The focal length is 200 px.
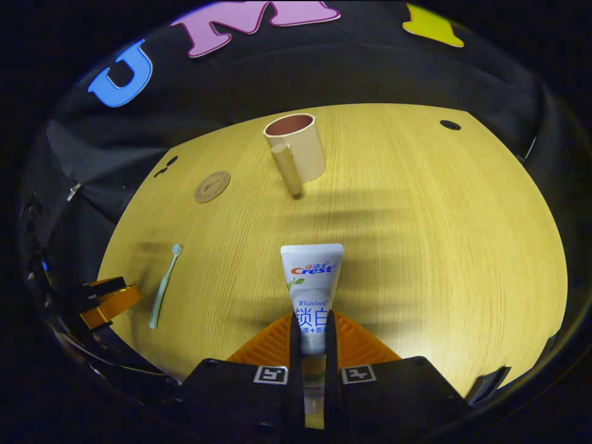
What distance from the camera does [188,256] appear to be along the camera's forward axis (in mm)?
299

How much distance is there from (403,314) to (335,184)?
0.22 meters

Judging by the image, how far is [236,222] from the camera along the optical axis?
30.7cm

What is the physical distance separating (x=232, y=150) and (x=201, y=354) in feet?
1.61

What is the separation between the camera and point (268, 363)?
0.07 meters

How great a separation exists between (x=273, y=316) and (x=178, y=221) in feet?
0.97

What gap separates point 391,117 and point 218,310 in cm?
55.3

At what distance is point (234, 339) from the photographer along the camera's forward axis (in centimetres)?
19.8

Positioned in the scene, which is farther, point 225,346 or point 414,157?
point 414,157

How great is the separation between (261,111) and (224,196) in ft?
1.18

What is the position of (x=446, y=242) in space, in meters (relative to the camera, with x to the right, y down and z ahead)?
(0.182, 0.027, 0.189)

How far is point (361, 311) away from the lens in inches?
7.10

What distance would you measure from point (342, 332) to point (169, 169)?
70.1cm

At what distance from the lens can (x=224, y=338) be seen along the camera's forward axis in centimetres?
20.1

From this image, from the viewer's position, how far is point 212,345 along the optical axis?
19.9 cm

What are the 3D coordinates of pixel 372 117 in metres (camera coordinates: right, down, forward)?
(0.178, -0.287, 0.388)

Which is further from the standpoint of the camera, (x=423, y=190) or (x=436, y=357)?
(x=423, y=190)

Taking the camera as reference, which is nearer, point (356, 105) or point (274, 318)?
point (274, 318)

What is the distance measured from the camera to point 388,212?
238mm

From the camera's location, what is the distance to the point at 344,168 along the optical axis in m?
0.31

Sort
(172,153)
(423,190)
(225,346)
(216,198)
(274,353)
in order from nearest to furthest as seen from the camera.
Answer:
(274,353), (225,346), (423,190), (216,198), (172,153)

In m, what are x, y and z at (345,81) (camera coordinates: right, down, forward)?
(0.115, -0.408, 0.369)

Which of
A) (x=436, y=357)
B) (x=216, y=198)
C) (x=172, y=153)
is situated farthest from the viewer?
(x=172, y=153)
